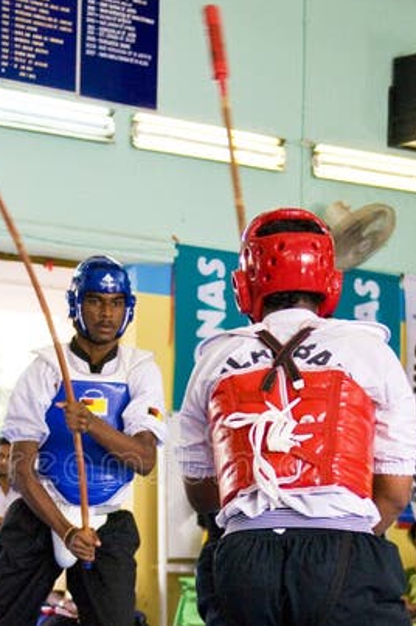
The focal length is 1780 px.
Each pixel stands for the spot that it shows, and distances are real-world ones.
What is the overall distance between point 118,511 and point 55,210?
6.60 meters

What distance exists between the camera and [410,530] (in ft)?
44.5

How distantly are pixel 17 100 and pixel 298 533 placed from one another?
881 cm

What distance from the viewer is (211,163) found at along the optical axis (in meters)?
13.2

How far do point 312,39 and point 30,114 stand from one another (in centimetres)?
258

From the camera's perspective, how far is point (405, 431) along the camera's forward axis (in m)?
3.93

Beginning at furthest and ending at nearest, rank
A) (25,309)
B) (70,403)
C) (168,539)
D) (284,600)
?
1. (25,309)
2. (168,539)
3. (70,403)
4. (284,600)

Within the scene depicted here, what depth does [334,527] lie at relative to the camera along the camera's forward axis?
147 inches

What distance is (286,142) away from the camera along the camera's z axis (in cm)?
1354

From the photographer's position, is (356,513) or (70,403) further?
(70,403)

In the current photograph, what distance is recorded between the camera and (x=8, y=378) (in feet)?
69.8

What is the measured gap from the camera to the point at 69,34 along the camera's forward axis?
12.4m

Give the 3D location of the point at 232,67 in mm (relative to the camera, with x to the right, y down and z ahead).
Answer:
(176, -1815, 13454)

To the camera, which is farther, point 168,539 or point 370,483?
point 168,539

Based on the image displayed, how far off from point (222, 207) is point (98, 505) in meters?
7.44

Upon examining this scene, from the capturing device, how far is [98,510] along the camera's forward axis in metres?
5.98

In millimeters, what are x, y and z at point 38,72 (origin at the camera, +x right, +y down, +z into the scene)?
(-1160, -1634, 12287)

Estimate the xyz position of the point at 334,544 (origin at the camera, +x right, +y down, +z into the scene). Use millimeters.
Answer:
(265, 483, 3721)

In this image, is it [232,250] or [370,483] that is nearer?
[370,483]

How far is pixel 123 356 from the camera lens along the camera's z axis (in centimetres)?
616

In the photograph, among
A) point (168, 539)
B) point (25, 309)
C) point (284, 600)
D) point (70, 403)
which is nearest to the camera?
point (284, 600)

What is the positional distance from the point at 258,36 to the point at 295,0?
0.46 m

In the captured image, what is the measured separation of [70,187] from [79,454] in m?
6.82
